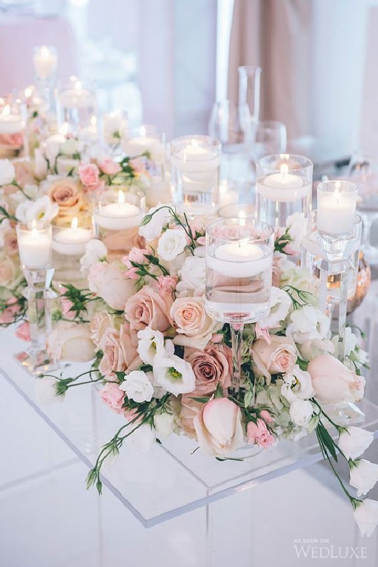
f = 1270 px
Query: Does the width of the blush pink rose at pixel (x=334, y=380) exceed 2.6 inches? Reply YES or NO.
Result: NO
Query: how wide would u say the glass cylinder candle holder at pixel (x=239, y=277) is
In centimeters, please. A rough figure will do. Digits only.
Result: 7
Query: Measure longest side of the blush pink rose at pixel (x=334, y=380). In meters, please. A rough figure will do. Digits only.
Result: 0.07
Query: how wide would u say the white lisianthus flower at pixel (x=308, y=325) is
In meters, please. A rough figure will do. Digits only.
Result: 0.05
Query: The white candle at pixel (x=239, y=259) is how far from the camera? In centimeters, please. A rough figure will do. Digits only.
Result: 141
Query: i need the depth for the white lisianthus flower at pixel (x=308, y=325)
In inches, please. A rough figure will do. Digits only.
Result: 58
